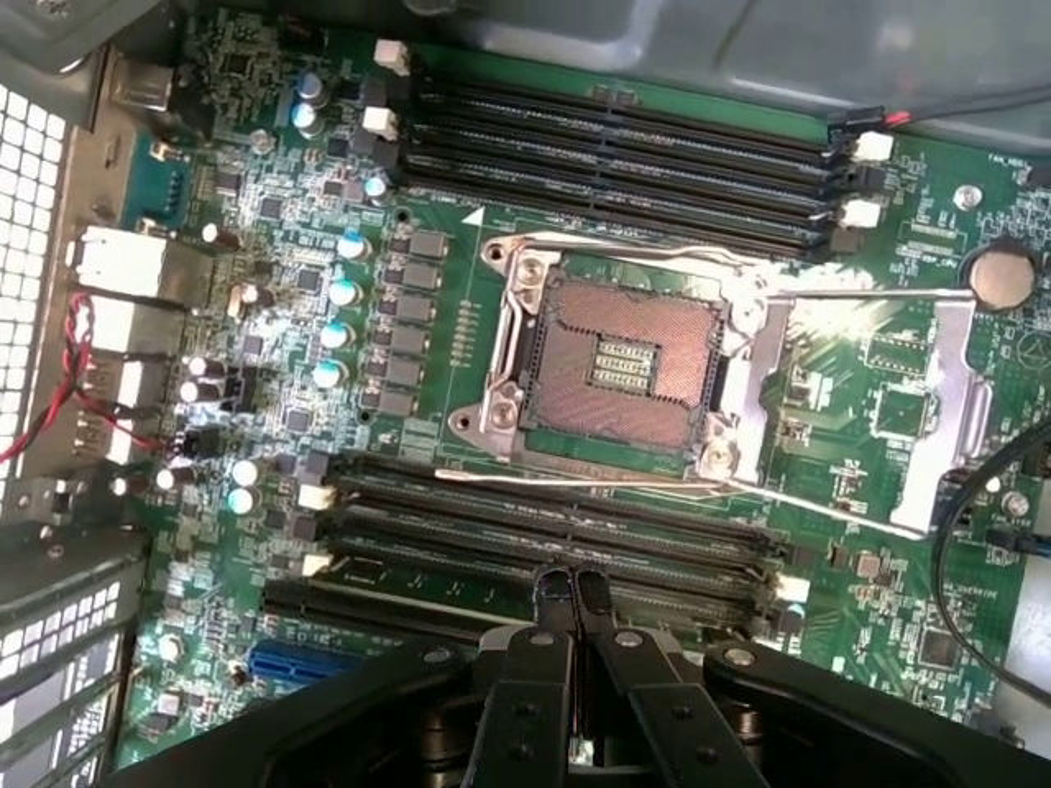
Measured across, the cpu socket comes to 0.058 metres.
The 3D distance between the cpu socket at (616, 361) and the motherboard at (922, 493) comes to 0.093 metres.
